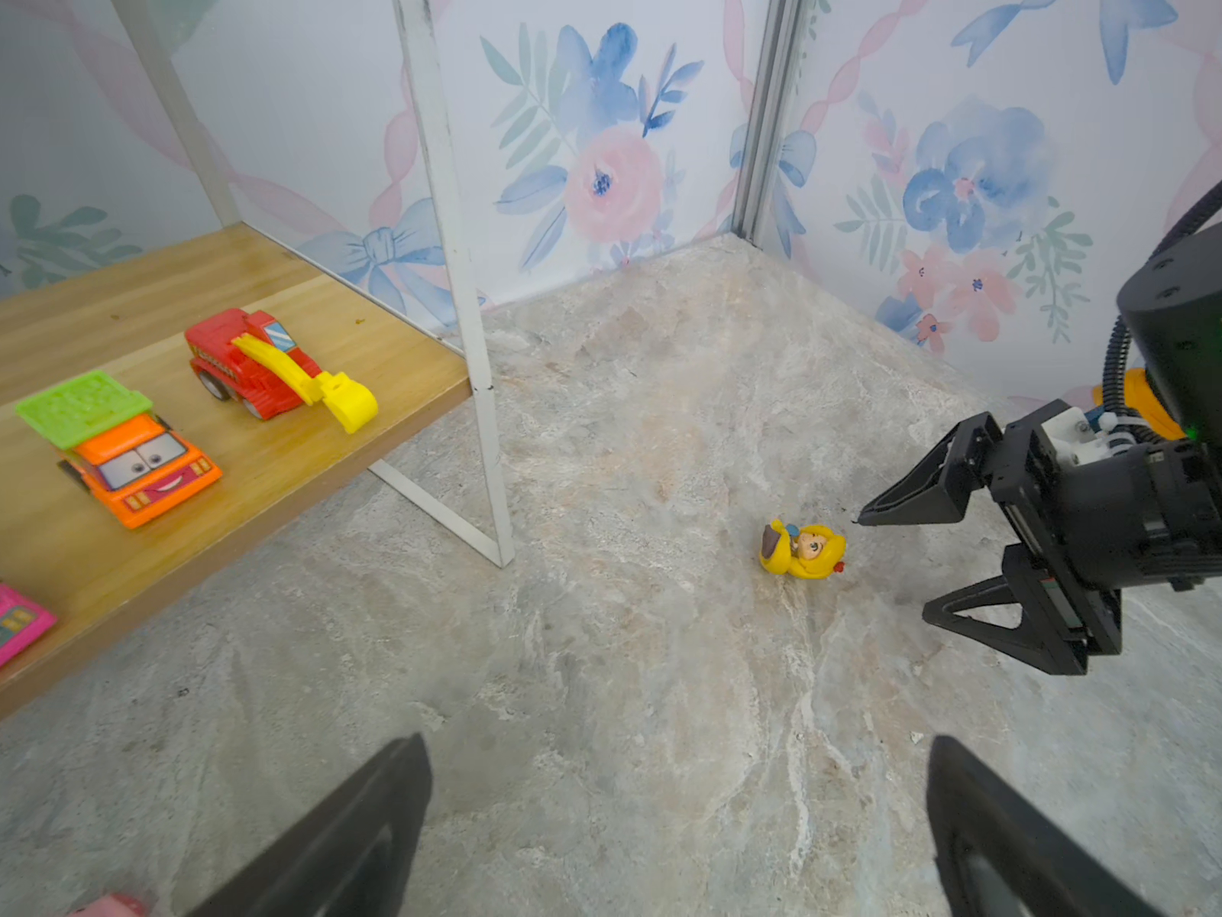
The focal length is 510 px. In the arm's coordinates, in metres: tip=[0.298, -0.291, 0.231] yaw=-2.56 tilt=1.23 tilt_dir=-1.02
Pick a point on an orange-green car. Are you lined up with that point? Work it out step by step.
Orange-green car: pixel (142, 469)
Going straight down, the gripper lands at: (629, 913)
Error right in the image ≈ -0.172 m
Error up in the image ≈ 0.092 m
Image right, in the arm's axes = (cos(yaw), sin(yaw)) = (cos(-2.56), sin(-2.56)) = (-0.836, -0.549)
Image up, in the arm's axes = (-sin(yaw), cos(yaw)) = (0.549, -0.836)
Move = error right * image right + error up * image up = -0.172 * (-0.836, -0.549) + 0.092 * (0.549, -0.836) = (0.194, 0.018) m
Goal = tip + move = (0.298, -0.291) + (0.194, 0.018) = (0.492, -0.273) m
Length of the move = sqrt(0.194^2 + 0.018^2) = 0.195 m
Lined up (within 0.02 m)? 0.195 >= 0.02, so no
